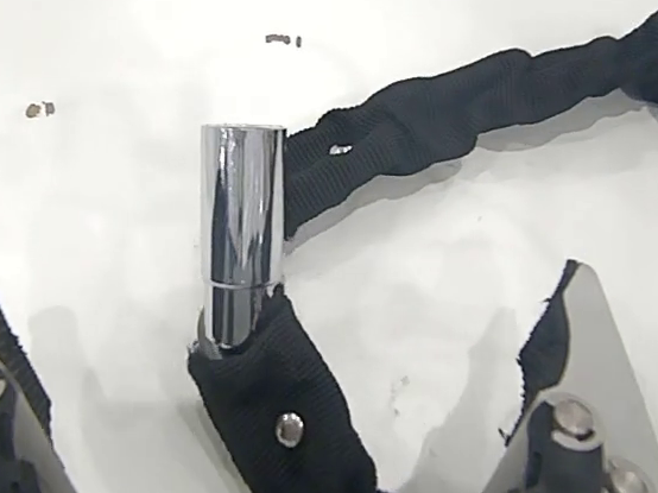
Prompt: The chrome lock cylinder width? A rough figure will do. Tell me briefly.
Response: roughly 18 mm

